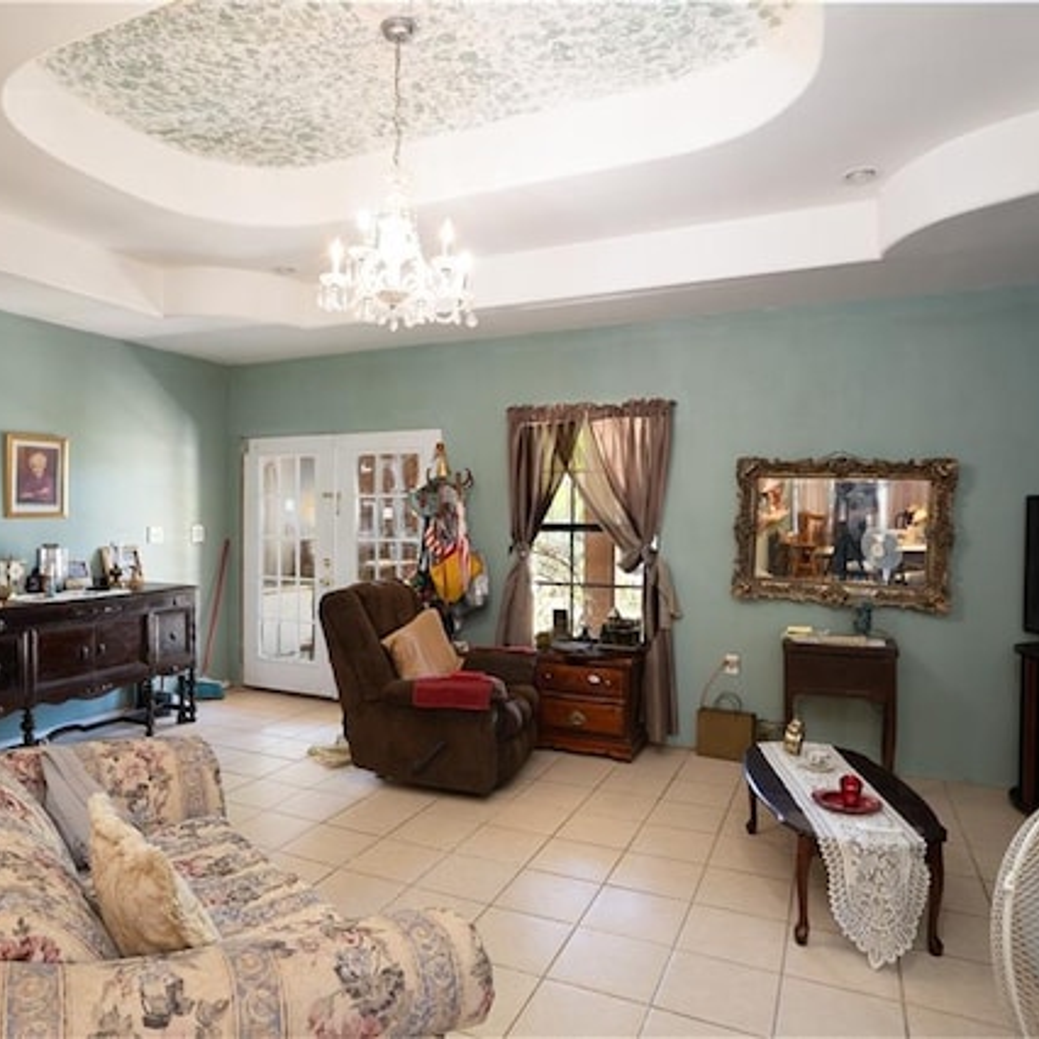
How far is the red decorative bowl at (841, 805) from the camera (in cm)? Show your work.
Edges: (812, 799), (883, 805)
Actual size ~ 25.5 cm
Apparent size = sqrt((883 - 812)**2 + (805 - 799)**2) = 71 px
Focal length ~ 750 px
Depth = focal length * actual size / apparent size = 750 * 25.5 / 71 = 269.4 cm
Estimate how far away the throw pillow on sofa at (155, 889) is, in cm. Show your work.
Edges: (92, 794), (189, 949)
Actual size ~ 33.6 cm
Apparent size = sqrt((189 - 92)**2 + (949 - 794)**2) = 183 px
Depth = focal length * actual size / apparent size = 750 * 33.6 / 183 = 137.7 cm
